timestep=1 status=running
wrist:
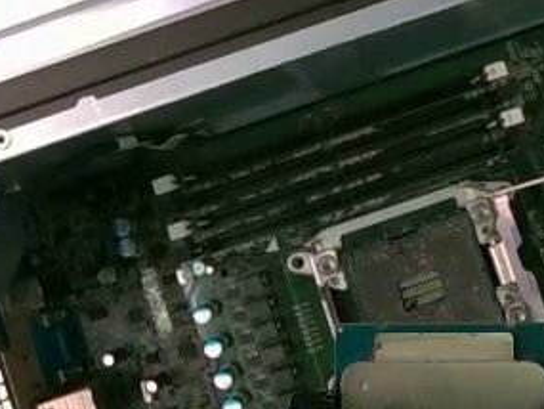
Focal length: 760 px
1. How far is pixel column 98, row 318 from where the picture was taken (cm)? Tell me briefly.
Somewhere near 35.2 centimeters.
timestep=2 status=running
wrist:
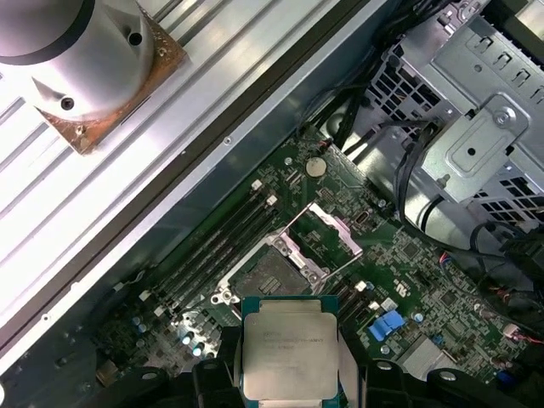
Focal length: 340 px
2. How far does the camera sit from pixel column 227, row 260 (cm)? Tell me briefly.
I'd estimate 32.7 centimeters.
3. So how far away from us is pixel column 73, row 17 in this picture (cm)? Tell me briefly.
It's roughly 25.7 centimeters from the lens.
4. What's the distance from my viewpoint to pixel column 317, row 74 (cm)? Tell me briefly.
The camera is 20.1 centimeters from pixel column 317, row 74.
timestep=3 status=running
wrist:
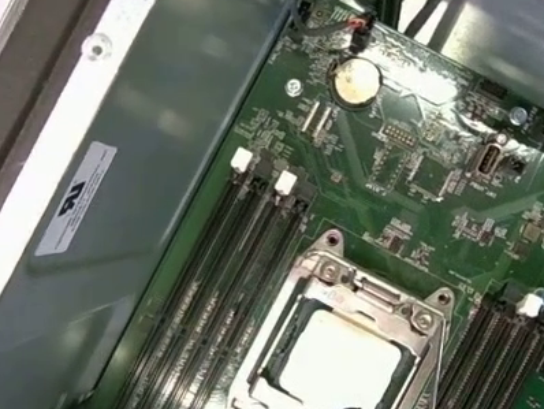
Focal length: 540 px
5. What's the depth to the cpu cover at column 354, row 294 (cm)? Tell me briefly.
About 23.0 centimeters from the camera.
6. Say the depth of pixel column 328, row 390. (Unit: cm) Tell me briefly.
Approximately 22.9 centimeters.
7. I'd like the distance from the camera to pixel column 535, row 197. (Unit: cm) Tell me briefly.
23.5 centimeters from the camera.
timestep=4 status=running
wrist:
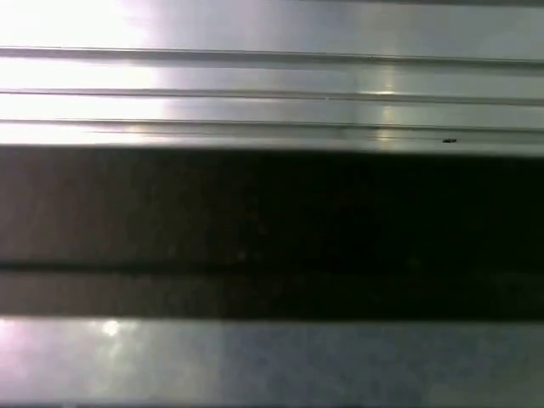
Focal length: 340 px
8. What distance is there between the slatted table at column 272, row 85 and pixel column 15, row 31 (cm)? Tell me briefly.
My estimate is 14.7 centimeters.
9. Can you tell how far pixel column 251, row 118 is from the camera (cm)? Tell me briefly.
It's roughly 20.0 centimeters from the lens.
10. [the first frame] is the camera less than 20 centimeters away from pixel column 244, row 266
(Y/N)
N
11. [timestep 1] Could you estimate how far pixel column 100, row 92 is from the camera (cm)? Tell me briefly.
It's about 19.3 centimeters away.
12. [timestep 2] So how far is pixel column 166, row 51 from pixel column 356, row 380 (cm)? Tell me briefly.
Around 35.8 centimeters, point to point.
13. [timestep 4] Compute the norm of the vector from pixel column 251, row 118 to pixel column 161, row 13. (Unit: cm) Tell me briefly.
Roughly 7.6 centimeters.
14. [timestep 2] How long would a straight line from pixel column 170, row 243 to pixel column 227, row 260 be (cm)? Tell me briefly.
~5.7 centimeters
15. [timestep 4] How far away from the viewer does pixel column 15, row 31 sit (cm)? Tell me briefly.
Somewhere near 18.7 centimeters.
